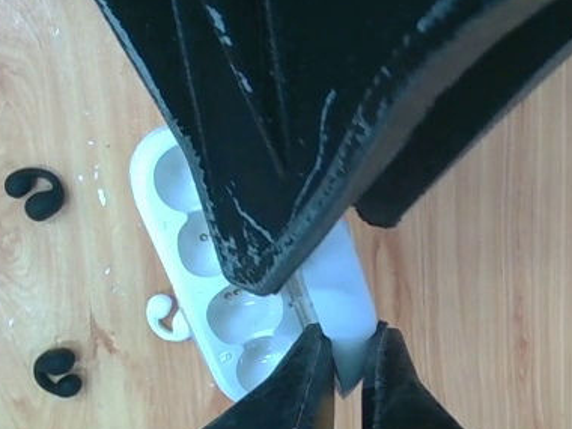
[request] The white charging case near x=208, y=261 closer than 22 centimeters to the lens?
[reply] Yes
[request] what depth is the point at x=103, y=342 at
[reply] 35.1 centimeters
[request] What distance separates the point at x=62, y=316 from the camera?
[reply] 34.8 centimeters
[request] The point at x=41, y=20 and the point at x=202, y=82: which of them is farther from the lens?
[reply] The point at x=41, y=20
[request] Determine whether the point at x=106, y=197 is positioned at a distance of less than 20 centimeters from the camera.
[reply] No
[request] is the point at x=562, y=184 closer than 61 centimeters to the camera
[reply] Yes
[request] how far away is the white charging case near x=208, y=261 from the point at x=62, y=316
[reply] 23.6 centimeters
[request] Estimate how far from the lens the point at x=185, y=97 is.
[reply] 11.3 centimeters
